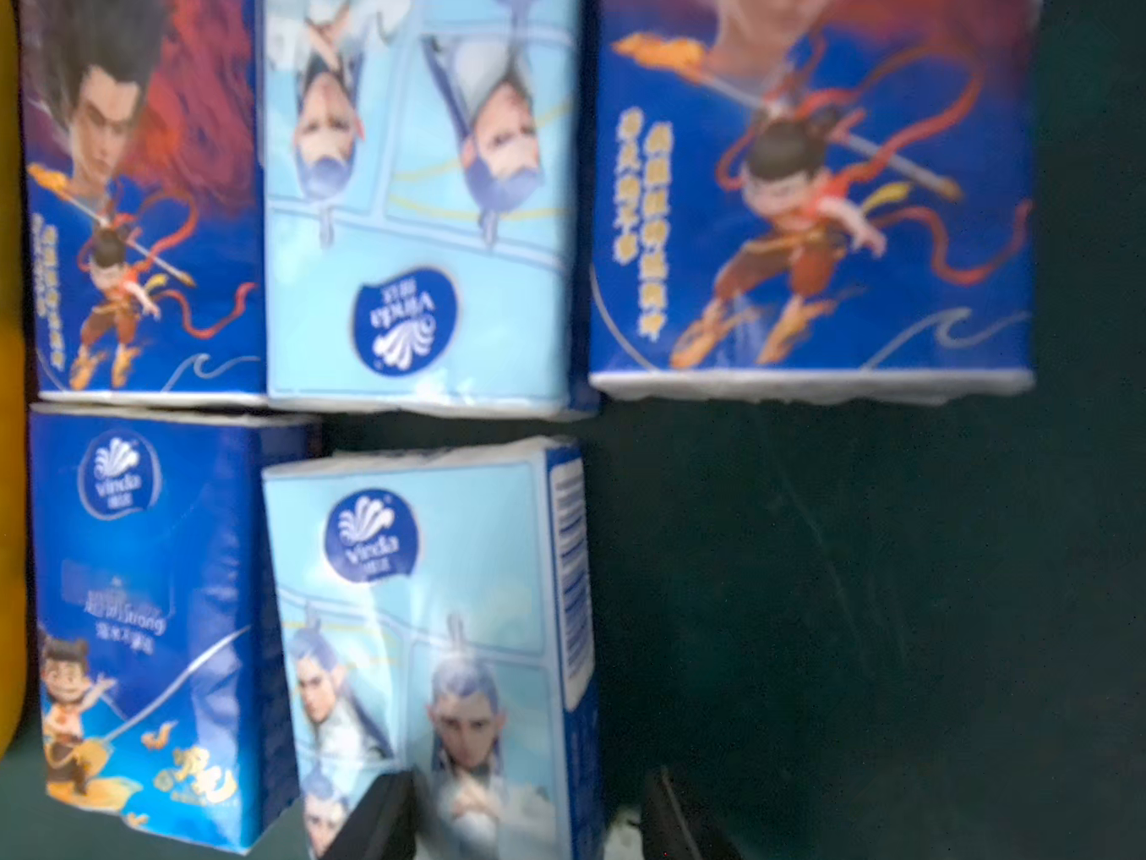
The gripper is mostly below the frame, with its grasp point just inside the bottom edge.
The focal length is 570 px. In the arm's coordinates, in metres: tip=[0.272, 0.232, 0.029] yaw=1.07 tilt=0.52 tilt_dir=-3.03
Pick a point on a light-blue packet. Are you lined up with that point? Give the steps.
Light-blue packet: at (478, 660)
Spot straight below the gripper: (508, 817)
Error right in the picture ≈ -0.001 m
Error up in the picture ≈ 0.028 m
Picture right, in the arm's axes = (cos(yaw), sin(yaw)) = (cos(1.07), sin(1.07)) = (0.480, 0.877)
Picture up, in the arm's axes = (-sin(yaw), cos(yaw)) = (-0.877, 0.480)
Move = error right * picture right + error up * picture up = -0.001 * (0.480, 0.877) + 0.028 * (-0.877, 0.480) = (-0.025, 0.013) m
New position = tip + move = (0.272, 0.232) + (-0.025, 0.013) = (0.247, 0.245) m
Length of the move = sqrt((-0.025)^2 + 0.013^2) = 0.028 m
Lined up (within 0.02 m)? 0.028 >= 0.02, so no
